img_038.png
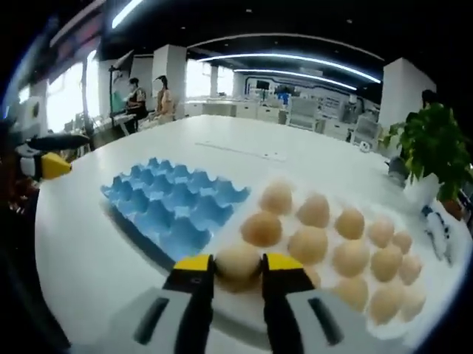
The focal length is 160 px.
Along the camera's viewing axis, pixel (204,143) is 19.3 inches out.
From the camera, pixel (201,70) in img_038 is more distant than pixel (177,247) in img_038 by 172.2 inches.
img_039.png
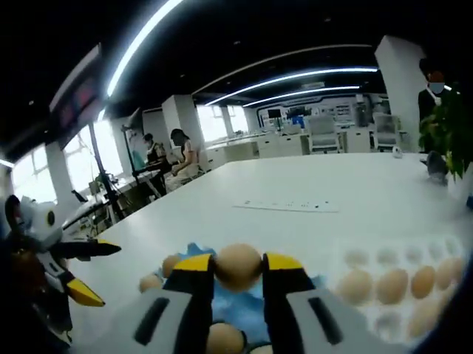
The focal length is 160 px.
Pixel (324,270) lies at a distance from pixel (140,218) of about 20.8 inches.
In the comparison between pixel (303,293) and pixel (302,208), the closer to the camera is pixel (303,293).
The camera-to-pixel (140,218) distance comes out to 17.4 inches.
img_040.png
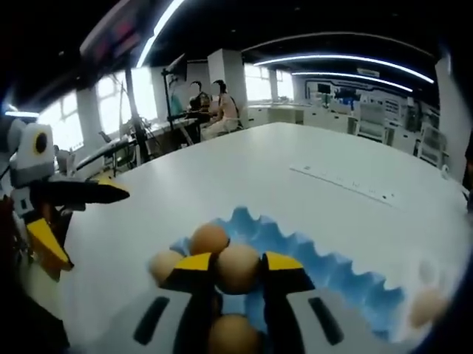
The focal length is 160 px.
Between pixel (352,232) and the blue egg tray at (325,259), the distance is 3.6 inches.
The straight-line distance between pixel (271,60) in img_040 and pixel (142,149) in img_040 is 217.3 inches.
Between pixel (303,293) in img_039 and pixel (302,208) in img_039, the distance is 12.1 inches.
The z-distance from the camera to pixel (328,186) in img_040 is 10.8 inches.
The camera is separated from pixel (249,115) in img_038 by 97.2 inches.
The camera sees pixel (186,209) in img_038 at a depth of 6.7 inches.
